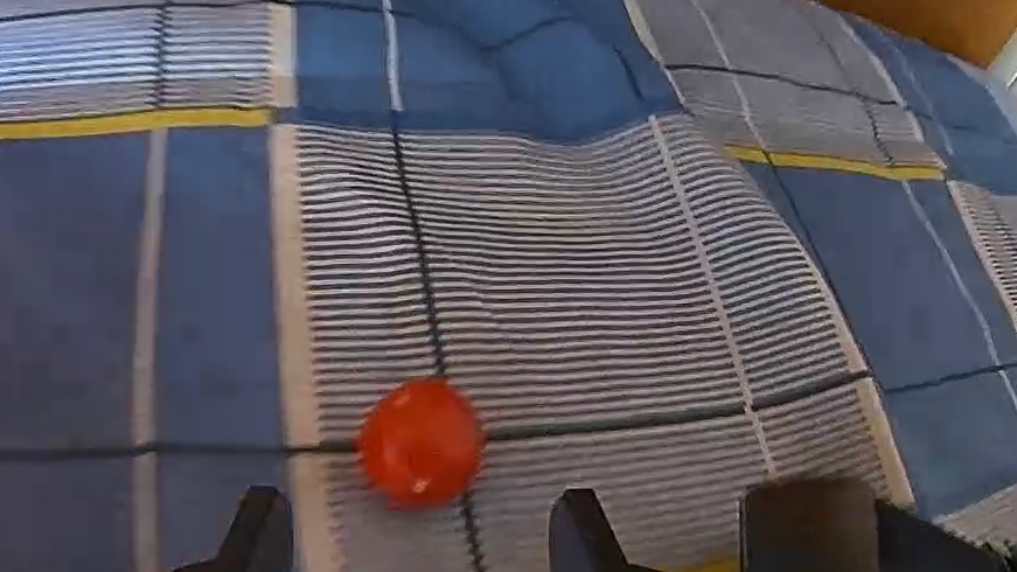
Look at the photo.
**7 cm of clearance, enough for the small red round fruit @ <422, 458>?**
Yes

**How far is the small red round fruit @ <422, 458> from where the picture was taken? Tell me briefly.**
The small red round fruit @ <422, 458> has a depth from the camera of 0.158 m.

